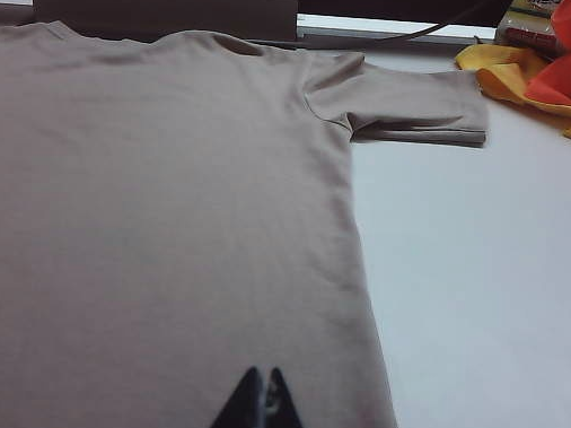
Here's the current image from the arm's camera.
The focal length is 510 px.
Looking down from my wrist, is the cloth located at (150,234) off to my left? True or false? true
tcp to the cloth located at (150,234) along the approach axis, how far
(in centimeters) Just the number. 20.7
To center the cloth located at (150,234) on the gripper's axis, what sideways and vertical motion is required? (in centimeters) 10.0 left, then 12.6 down
